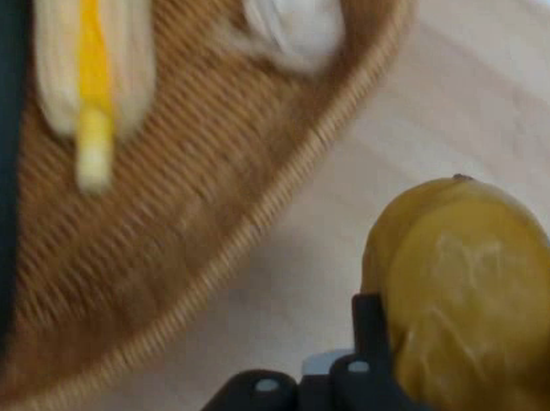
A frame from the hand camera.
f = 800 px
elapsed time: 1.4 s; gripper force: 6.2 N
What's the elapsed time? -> The elapsed time is 1.4 s.
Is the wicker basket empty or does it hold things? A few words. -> Holding a few things
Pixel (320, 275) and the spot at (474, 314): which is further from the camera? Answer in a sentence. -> Ranking pixel (320, 275) and the spot at (474, 314) by depth, the farther comes out as pixel (320, 275).
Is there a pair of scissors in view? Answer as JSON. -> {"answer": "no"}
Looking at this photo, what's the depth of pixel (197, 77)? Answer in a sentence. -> The estimated depth of pixel (197, 77) from the camera is 425 mm.
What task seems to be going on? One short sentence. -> The gripper seems to be moving a yellowish-brown, wrinkled item to or from a wicker basket.
